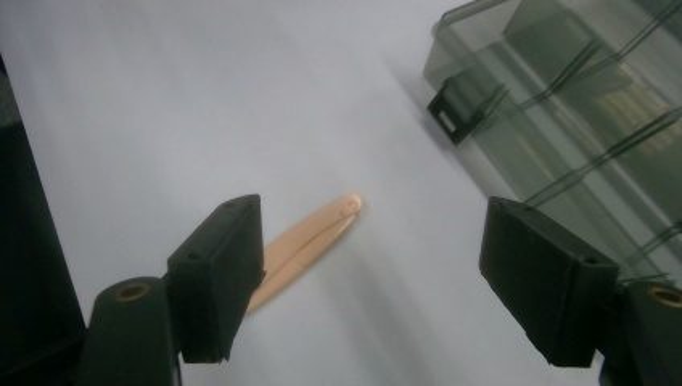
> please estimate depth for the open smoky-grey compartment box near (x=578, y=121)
19.9 centimeters
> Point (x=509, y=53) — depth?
21.6 centimeters
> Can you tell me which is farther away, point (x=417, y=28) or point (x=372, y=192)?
point (x=417, y=28)
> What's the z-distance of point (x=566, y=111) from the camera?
20.2 centimeters
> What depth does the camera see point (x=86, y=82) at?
19.5 centimeters
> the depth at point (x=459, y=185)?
18.4 centimeters
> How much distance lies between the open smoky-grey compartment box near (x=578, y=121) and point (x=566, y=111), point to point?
0.8 centimeters
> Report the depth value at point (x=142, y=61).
20.2 centimeters
